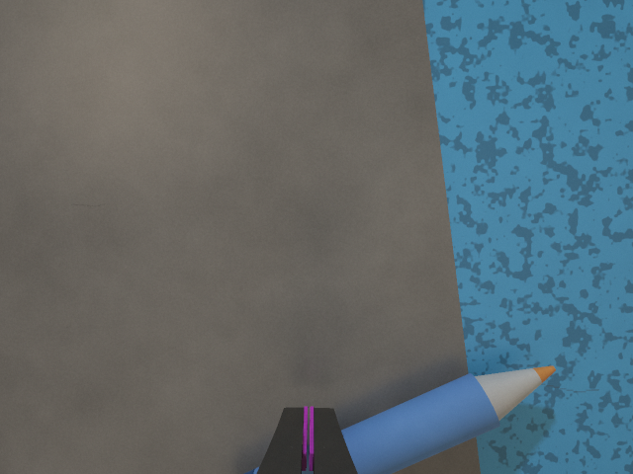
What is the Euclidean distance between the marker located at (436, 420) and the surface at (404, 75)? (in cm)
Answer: Roughly 12.2 cm.
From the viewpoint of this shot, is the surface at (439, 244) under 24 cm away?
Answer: yes
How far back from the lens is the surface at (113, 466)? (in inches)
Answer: The depth is 6.0 in.
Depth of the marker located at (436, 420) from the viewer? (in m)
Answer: I'd estimate 0.132 m.
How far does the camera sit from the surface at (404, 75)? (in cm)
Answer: Roughly 14.4 cm from the viewpoint.
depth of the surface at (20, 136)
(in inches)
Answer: The depth is 5.8 in.
